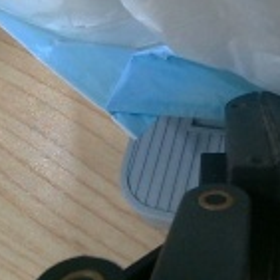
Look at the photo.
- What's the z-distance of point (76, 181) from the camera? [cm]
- About 13 cm.
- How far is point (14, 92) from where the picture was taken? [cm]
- About 16 cm.
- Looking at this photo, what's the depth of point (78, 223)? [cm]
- About 13 cm.
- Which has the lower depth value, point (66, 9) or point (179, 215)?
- Point (179, 215).
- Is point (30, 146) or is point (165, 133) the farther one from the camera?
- Point (30, 146).
